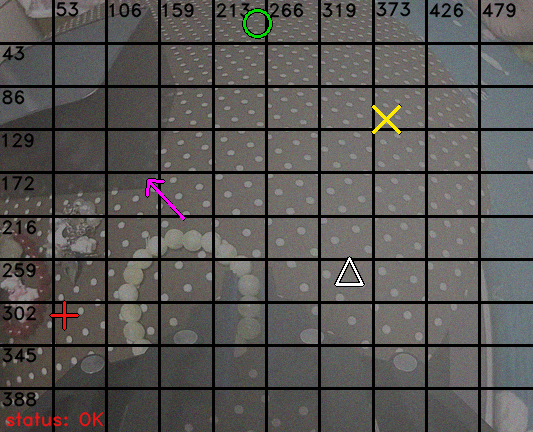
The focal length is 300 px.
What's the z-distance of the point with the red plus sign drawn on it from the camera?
4.9 in
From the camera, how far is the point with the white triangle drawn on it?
5.2 in
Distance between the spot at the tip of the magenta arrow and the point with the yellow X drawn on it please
5.9 in
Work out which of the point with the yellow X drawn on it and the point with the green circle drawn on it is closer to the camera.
The point with the yellow X drawn on it
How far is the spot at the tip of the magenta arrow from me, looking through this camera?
6.2 in
